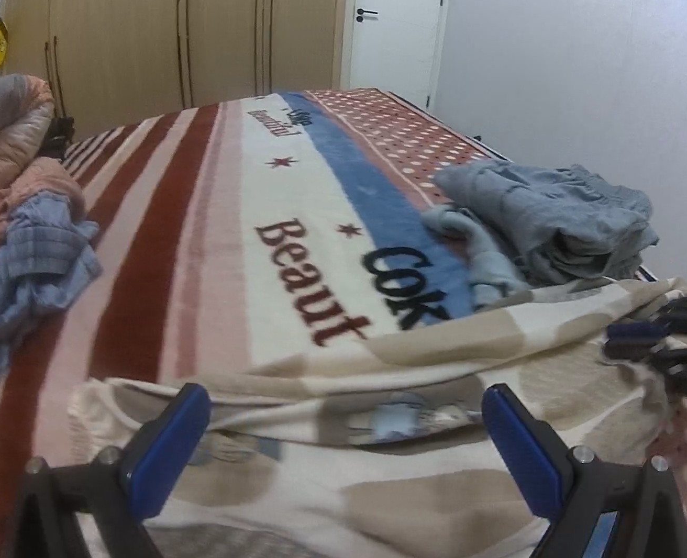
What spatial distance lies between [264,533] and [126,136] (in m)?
1.024

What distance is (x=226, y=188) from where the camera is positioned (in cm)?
43.3

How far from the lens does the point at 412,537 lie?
11.5cm

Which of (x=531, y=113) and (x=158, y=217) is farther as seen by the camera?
(x=531, y=113)

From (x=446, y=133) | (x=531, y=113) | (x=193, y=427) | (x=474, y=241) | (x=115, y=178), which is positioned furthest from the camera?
(x=531, y=113)

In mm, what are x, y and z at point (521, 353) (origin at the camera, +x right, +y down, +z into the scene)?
(123, 50, 193)

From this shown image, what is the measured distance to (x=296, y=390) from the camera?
0.163 meters

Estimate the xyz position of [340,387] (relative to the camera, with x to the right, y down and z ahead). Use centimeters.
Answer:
(-0.2, 5.9, 16.8)

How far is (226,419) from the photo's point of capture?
151 mm

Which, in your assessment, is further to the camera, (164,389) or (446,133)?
(446,133)

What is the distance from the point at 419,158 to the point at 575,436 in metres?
0.506

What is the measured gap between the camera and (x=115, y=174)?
1.698ft

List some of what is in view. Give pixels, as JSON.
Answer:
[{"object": "door", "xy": [396, 12]}, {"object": "wardrobe", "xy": [166, 18]}, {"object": "crumpled blue garment", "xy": [30, 274]}]

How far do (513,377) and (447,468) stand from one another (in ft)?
0.272

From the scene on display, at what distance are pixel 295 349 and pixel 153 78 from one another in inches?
72.94

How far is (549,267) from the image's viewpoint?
0.235 metres

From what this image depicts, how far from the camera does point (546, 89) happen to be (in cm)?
138.7

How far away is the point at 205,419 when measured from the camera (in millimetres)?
99
